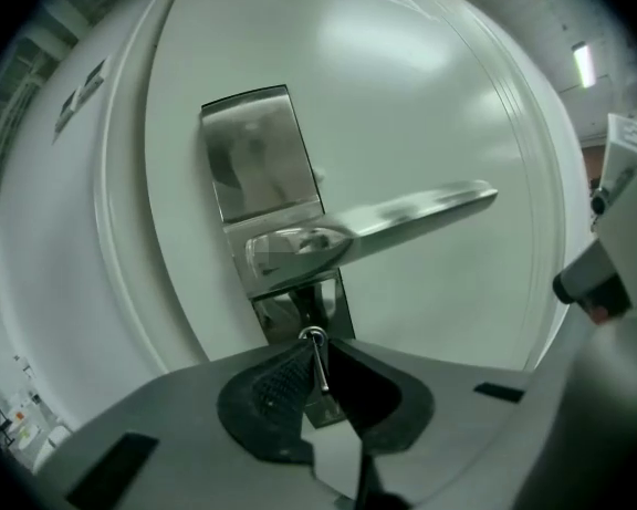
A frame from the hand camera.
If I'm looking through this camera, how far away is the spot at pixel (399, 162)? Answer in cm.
12.8 centimeters
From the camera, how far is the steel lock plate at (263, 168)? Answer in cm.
9.5 centimeters
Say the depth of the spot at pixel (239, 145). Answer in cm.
9.0 centimeters
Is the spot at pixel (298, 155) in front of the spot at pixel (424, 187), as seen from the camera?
yep
